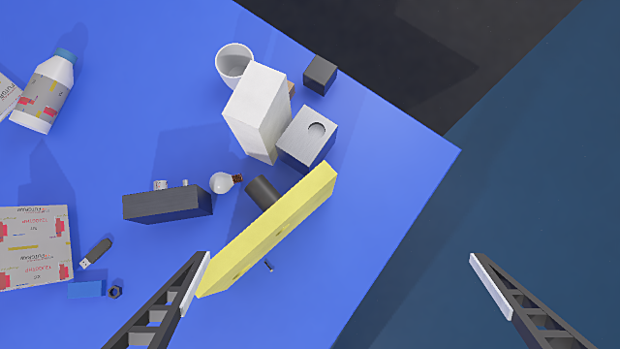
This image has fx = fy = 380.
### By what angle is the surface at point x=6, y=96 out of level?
0 degrees

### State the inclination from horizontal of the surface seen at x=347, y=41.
90 degrees

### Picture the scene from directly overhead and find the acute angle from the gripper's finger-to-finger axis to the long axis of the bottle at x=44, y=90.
72 degrees

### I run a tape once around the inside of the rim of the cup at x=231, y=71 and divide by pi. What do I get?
5 cm

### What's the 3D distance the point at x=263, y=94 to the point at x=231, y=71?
21 cm

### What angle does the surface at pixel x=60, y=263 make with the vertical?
41 degrees

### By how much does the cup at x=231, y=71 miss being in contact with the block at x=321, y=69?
7 cm

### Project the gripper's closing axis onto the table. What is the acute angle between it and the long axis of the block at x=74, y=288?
5 degrees

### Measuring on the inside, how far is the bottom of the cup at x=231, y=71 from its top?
5 cm

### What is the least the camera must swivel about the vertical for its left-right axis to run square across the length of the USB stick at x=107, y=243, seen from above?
46 degrees

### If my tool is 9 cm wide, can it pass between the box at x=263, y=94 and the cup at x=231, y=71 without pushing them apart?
no

